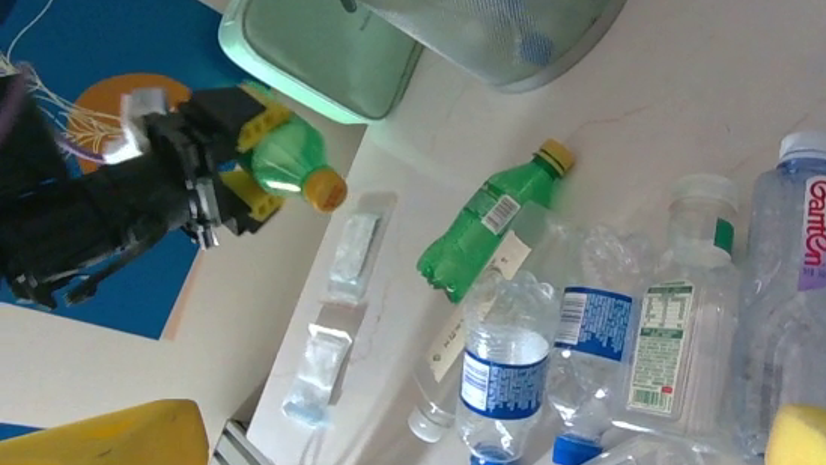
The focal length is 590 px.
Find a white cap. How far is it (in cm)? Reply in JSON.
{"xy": [801, 145], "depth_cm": 33.1}
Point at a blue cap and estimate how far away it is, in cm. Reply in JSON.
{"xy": [573, 452], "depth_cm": 36.6}
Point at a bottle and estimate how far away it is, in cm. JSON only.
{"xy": [798, 295], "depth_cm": 29.3}
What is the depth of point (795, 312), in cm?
29.3
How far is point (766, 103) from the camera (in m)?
0.404
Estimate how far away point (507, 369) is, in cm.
37.8
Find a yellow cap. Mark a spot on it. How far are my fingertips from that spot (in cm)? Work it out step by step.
Where the fingertips would meet: at (486, 431), depth ≈ 9.4 cm
Yellow cap: at (325, 188), depth ≈ 42.9 cm
Ahead = object depth − fingertip depth = 42.9 − 9.4 = 33.5 cm
Right of the fingertips ≈ -11.2 cm
Down from the fingertips ≈ -5.6 cm
Straight-line distance = √(ahead² + right² + down²) = √(33.5² + (-11.2)² + (-5.6)²) = 35.8 cm
